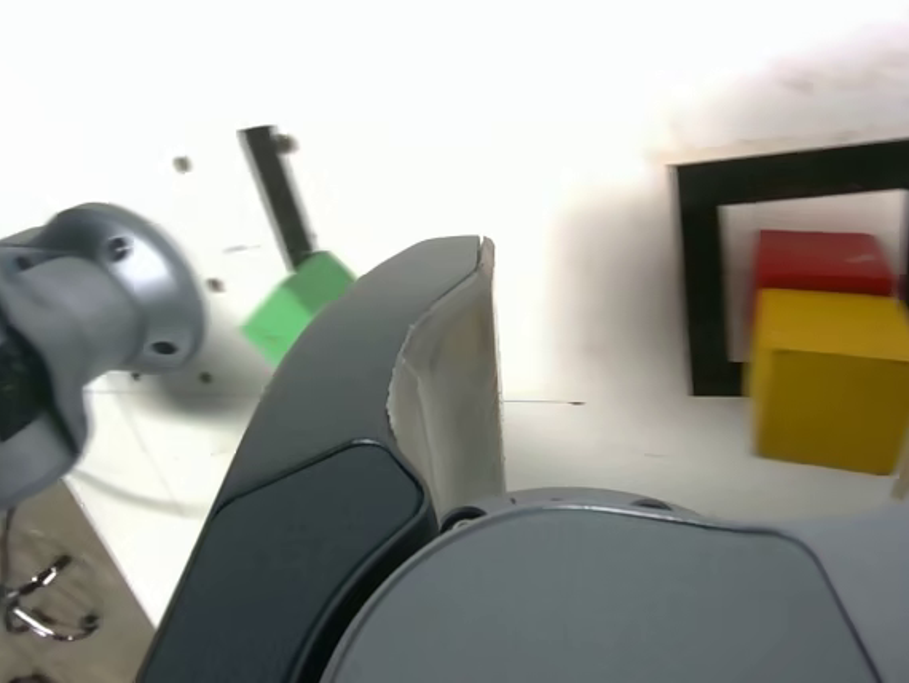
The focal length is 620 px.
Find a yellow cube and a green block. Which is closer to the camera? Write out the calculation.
Yellow cube: pixel (839, 372), depth ≈ 17.2 cm
Green block: pixel (319, 283), depth ≈ 28.8 cm
Compare the depths: 17.2 < 28.8
Closer: yellow cube
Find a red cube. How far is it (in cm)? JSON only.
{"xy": [815, 260], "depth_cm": 21.1}
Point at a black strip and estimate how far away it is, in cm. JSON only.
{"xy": [273, 179], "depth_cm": 29.6}
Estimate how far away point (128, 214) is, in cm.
33.1
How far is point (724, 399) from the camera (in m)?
0.277
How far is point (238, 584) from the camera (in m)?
0.061
